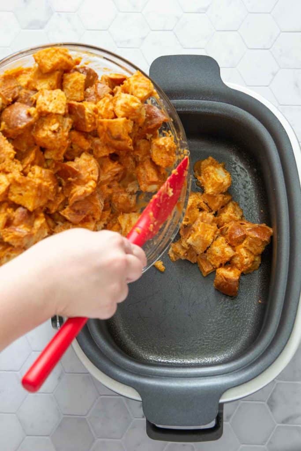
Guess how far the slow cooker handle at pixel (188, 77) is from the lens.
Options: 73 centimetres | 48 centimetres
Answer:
73 centimetres
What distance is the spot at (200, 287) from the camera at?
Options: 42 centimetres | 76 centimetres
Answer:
76 centimetres
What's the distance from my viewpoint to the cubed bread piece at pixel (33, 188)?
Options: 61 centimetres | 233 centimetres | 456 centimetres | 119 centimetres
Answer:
61 centimetres
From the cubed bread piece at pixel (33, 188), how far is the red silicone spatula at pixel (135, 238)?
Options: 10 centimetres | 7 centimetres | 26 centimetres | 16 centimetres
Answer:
10 centimetres
